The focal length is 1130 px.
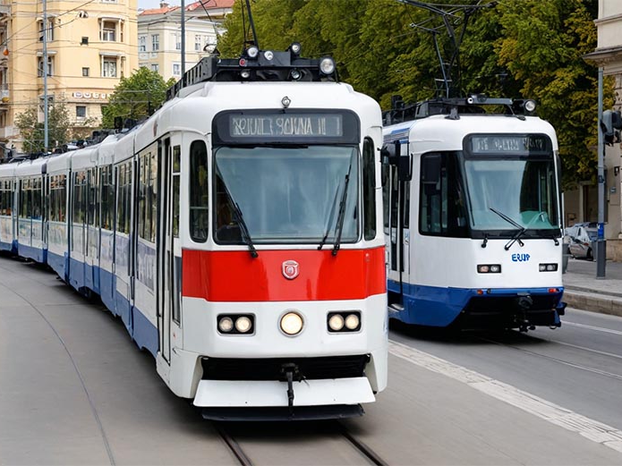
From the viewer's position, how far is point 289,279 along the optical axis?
29.3 ft

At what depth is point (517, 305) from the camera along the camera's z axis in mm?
14528

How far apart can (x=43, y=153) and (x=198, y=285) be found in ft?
89.1

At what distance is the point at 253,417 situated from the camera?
8.90 meters

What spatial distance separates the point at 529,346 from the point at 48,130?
59.1 meters

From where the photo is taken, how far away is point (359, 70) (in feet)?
142

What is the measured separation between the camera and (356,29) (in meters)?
45.0

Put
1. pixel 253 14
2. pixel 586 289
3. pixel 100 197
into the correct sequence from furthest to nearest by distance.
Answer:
pixel 253 14, pixel 586 289, pixel 100 197

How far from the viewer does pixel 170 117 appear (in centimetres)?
996

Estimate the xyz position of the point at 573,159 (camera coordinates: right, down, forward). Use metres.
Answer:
(8.61, -2.41, 37.19)

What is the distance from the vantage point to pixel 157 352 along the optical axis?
35.8 feet

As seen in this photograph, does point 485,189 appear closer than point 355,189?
No

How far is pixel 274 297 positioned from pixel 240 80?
2.50m

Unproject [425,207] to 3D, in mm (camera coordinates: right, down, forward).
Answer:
(1558, -353, 15357)

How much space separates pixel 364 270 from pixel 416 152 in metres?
6.62

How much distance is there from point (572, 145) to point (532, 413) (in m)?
27.9

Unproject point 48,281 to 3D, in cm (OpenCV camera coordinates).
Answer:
(-656, 121, 2807)

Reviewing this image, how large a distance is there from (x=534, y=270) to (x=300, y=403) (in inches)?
256

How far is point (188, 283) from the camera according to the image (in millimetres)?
9239

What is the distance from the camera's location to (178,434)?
9377 millimetres

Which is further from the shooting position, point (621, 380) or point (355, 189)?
point (621, 380)

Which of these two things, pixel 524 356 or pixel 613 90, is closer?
pixel 524 356

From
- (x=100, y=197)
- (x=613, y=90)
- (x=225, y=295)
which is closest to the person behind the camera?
(x=225, y=295)
